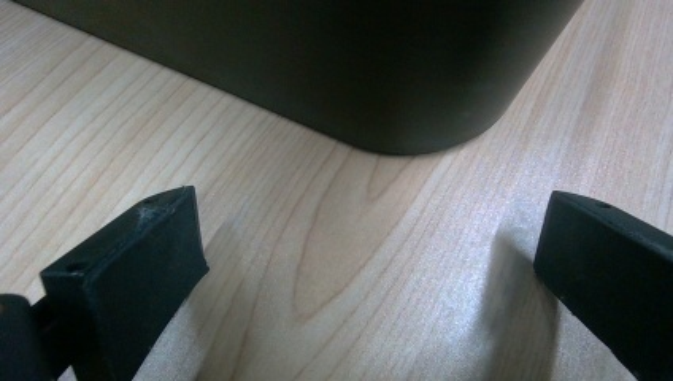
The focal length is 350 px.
Prompt: How far from the camera would you say the point at (161, 81) is (millimetres)? No need to be exact.
Response: approx. 122 mm

Prompt: Could you estimate how far the point at (189, 342) is from the camera (millimetres)? No need to be exact.
Response: approx. 87 mm

Prompt: Depth of the point at (534, 51) from the viewer (millimetres)? No need to be exact.
Response: approx. 80 mm

Prompt: More than 200 mm between the camera and the point at (54, 165)? Yes or no?
Response: no

Prompt: Estimate depth: the point at (488, 154). Use millimetres. No need to be exact.
Response: approx. 110 mm

